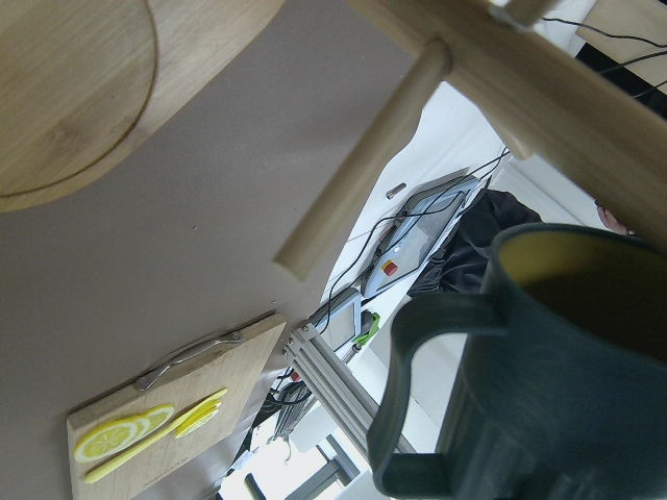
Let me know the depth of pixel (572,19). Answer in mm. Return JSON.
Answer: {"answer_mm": 807}
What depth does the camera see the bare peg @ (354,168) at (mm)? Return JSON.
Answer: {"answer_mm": 123}
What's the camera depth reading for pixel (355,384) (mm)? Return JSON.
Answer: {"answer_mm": 615}
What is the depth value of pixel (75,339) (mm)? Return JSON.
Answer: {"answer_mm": 343}
